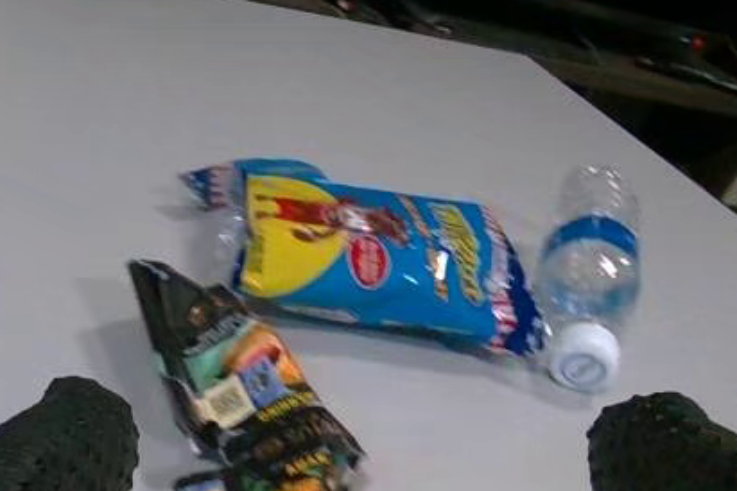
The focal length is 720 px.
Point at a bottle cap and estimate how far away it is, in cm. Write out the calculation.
Location: (583, 350)
Edge pixels: (553, 345), (618, 367)
Apparent span = √((618 − 553)² + (367 − 345)²) = 69 px
Physical span ≈ 3.1 cm
Depth = focal length × physical span ÷ apparent span = 720 × 3.1 ÷ 69 = 32.3 cm
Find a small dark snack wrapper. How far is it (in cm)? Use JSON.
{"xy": [244, 404], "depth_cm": 25.2}
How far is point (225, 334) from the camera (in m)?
0.271
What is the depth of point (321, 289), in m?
0.304
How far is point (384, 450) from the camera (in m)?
0.278
